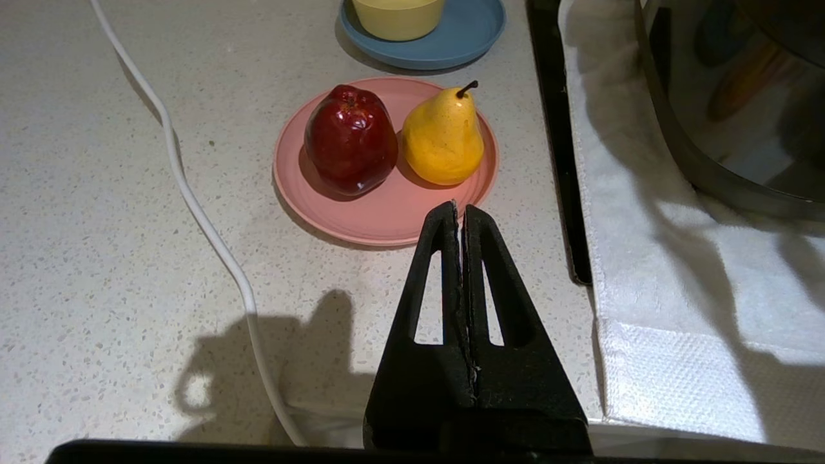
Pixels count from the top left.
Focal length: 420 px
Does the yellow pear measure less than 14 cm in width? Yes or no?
yes
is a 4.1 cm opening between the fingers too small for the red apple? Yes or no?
yes
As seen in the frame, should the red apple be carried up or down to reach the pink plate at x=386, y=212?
down
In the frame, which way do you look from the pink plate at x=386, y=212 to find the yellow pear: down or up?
up
